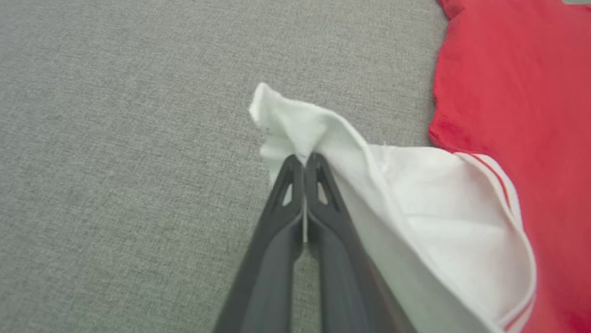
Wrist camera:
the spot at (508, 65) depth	0.218 m
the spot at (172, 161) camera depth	0.163 m
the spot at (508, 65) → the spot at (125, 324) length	0.271 m
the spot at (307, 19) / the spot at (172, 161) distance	0.147 m
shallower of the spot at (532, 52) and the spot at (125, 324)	the spot at (125, 324)
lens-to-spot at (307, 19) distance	0.232 m
